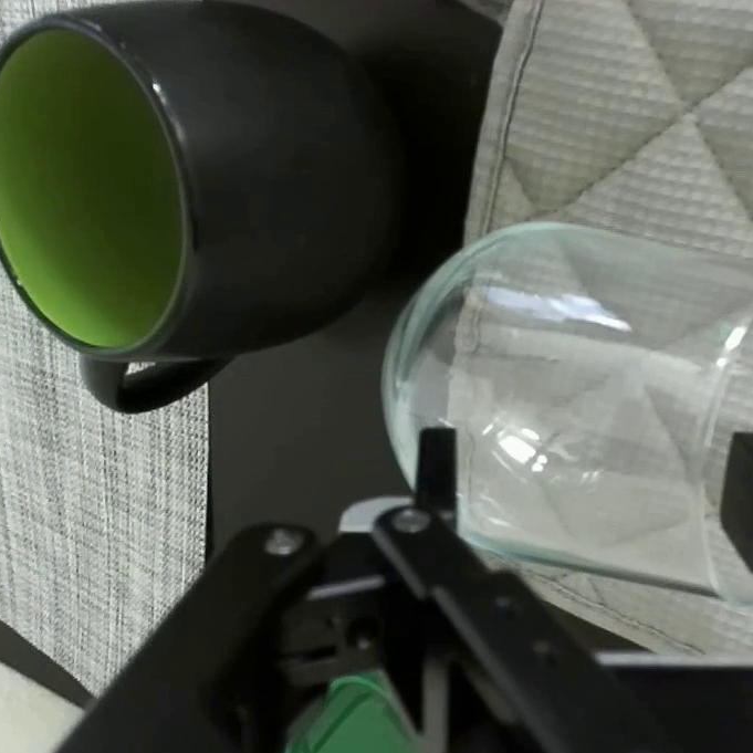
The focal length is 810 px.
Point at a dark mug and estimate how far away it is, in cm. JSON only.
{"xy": [187, 153], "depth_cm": 19.0}
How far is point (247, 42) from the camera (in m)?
0.219
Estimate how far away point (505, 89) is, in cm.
24.9
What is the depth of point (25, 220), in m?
0.236
